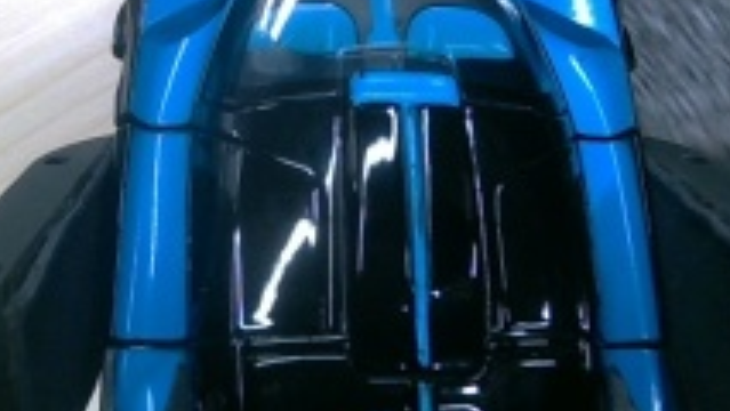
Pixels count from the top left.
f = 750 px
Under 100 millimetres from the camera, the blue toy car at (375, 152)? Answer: yep
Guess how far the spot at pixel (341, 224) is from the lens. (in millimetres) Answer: I'd estimate 80 millimetres.
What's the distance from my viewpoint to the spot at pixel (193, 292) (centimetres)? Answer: Depth: 7.9 centimetres.
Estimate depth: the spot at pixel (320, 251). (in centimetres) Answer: 8.0 centimetres.
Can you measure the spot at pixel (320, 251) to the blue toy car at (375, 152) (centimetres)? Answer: Estimated: 1.2 centimetres.
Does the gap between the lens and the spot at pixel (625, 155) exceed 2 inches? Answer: yep
